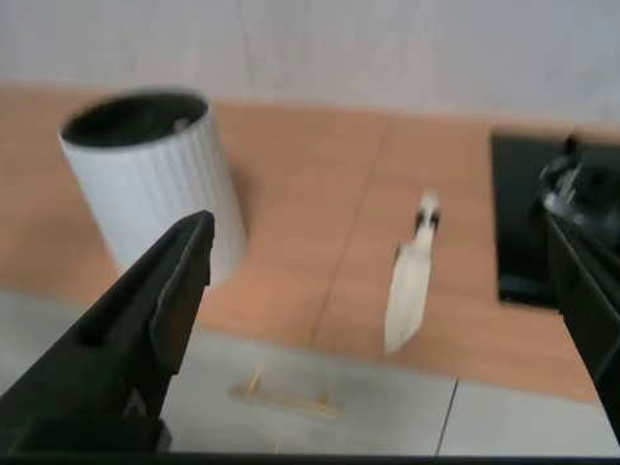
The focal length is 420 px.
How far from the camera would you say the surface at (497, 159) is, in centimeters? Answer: 69.0
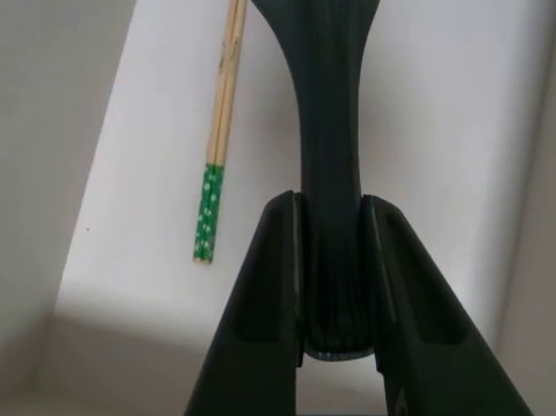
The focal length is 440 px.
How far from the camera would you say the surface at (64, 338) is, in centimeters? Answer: 34.7
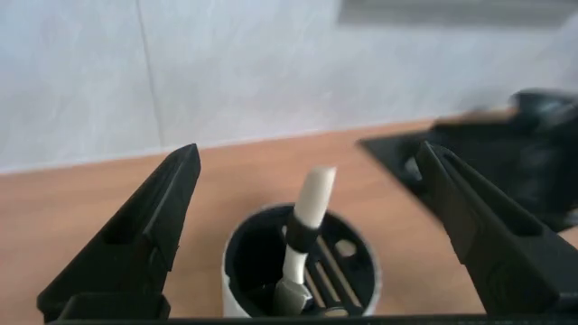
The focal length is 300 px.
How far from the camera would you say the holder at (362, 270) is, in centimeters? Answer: 26.7
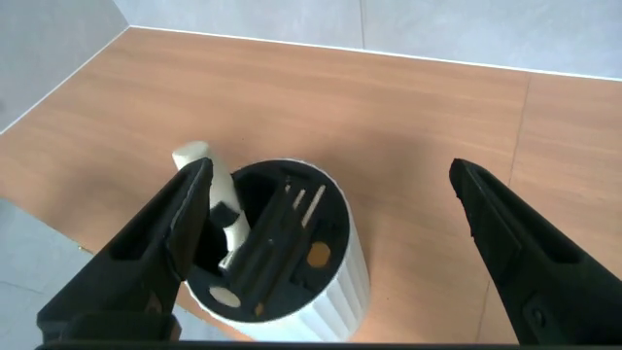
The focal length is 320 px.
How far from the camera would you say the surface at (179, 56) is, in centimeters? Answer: 88.2
